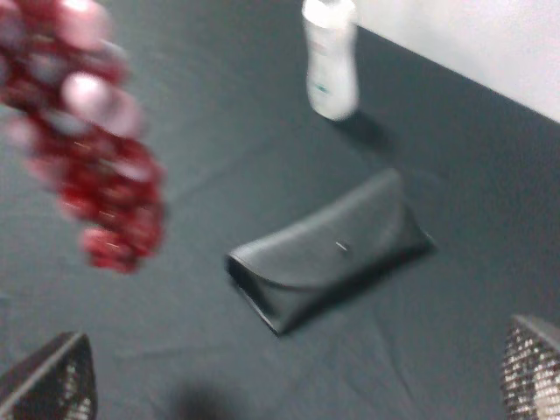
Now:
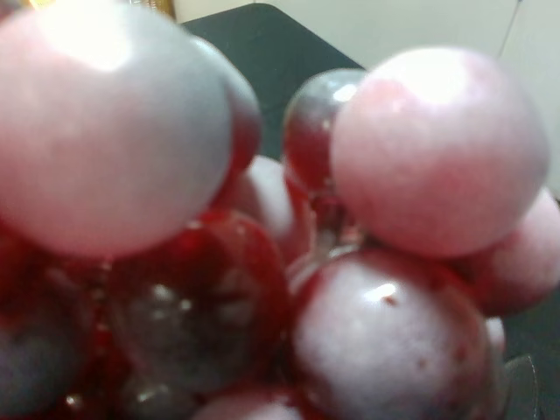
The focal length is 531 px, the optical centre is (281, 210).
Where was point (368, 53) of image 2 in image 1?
out of view
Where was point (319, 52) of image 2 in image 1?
out of view
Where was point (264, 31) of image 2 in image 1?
out of view
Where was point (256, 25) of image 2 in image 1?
out of view
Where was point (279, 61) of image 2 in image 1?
out of view
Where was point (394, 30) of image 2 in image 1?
out of view
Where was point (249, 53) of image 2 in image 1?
out of view
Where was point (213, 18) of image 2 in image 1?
out of view
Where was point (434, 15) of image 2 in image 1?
out of view
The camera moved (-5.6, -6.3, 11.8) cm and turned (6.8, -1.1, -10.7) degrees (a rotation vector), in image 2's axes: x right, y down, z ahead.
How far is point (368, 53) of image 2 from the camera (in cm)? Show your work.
In image 1: out of view, so can't triangulate
Depth by eye ≈ 71.2 cm
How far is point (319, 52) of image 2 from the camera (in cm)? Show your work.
In image 1: out of view, so can't triangulate
Depth by eye ≈ 72.9 cm
